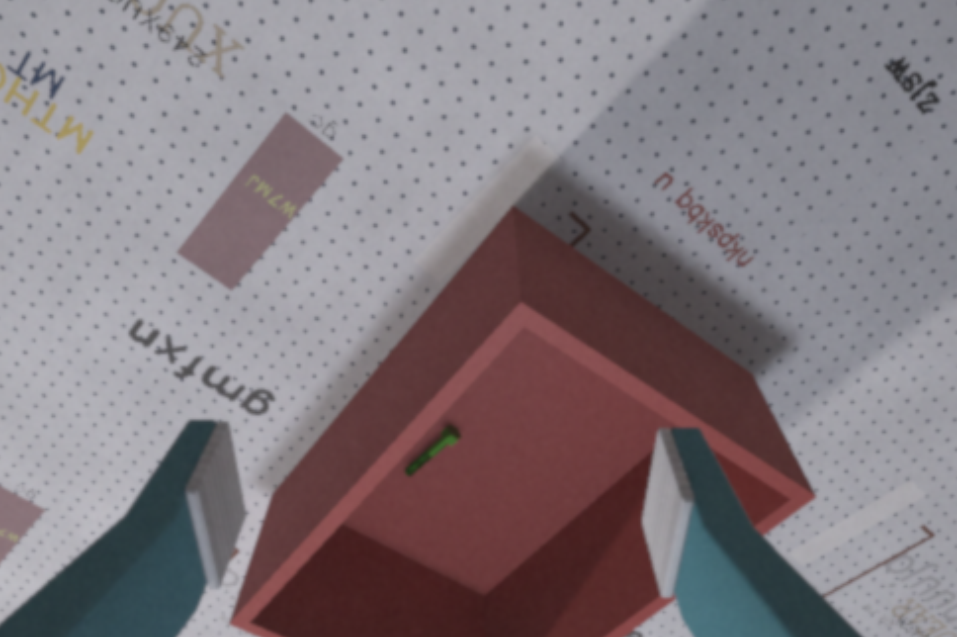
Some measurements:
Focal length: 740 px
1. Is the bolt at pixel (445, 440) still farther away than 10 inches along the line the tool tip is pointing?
no
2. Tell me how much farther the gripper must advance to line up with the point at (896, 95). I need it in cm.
16.3 centimeters.
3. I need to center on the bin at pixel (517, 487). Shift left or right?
Right for the bin at pixel (517, 487).
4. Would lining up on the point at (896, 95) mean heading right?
yes
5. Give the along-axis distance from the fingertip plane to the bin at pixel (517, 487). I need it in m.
0.165 meters along the approach axis.
